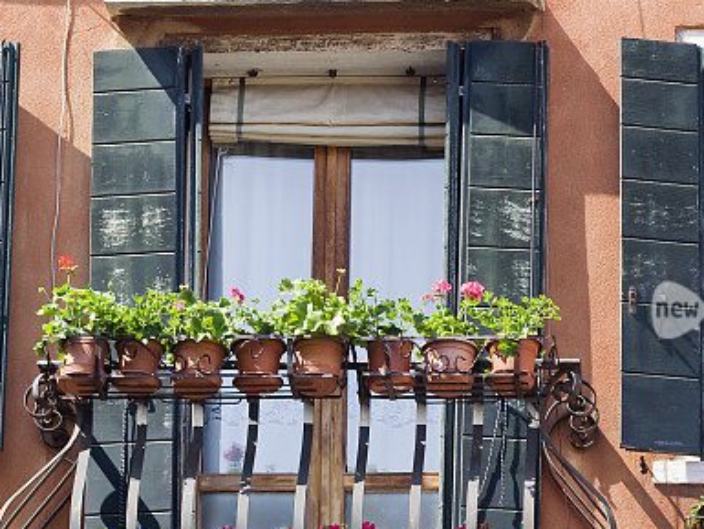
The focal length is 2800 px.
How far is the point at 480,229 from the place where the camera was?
10.6m

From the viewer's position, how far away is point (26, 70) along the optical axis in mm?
11151

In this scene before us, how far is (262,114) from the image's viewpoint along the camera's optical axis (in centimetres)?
1120

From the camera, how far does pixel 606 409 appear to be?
1053cm

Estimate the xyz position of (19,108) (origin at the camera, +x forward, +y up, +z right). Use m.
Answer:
(11.08, 0.62, -1.32)

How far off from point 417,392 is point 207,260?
1.45 meters

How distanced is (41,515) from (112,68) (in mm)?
1801

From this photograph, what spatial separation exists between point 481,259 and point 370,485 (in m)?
0.98

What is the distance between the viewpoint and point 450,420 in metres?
10.4

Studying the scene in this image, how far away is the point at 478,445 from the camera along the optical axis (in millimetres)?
10136

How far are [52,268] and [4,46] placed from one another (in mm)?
911

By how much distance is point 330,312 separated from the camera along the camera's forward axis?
10.0 meters

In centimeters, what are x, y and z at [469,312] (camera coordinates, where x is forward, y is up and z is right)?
(1014, -17, 42)

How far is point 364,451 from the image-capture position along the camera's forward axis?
32.8ft

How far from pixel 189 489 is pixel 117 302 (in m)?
0.92

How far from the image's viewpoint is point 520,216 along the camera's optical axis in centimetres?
1065

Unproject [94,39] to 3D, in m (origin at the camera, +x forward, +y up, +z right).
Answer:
(11.18, 0.90, -1.03)

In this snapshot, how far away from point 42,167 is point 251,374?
1533 mm
